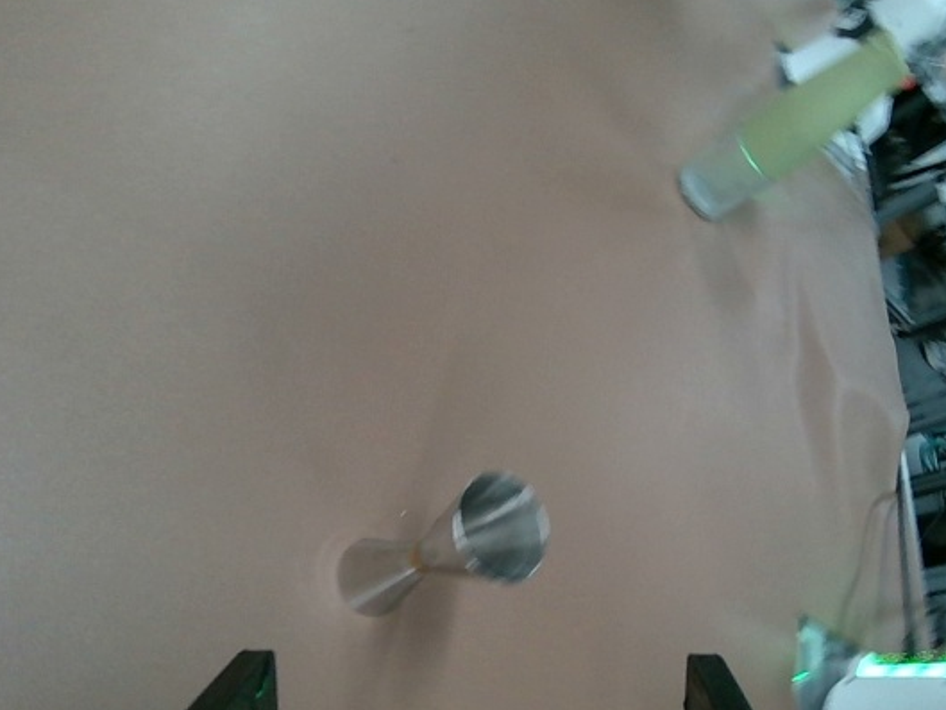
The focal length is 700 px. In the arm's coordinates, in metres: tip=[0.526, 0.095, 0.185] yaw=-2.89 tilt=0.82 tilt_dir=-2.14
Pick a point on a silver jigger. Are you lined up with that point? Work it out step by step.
Silver jigger: pixel (492, 533)
Where the gripper would land if it went straight down: (231, 694)
Gap right in the picture ≈ 0.058 m
Gap up in the picture ≈ 0.056 m
Picture right, in the arm's axes = (cos(yaw), sin(yaw)) = (cos(-2.89), sin(-2.89)) = (-0.969, -0.249)
Picture up, in the arm's axes = (-sin(yaw), cos(yaw)) = (0.249, -0.969)
Move = gap right × picture right + gap up × picture up = 0.058 × (-0.969, -0.249) + 0.056 × (0.249, -0.969) = (-0.042, -0.069) m
Goal = tip + move = (0.526, 0.095) + (-0.042, -0.069) = (0.484, 0.026) m
Distance to move = √((-0.042)² + (-0.069)²) = 0.081 m
Lined up (within 0.02 m)? 0.081 ≥ 0.02, so no
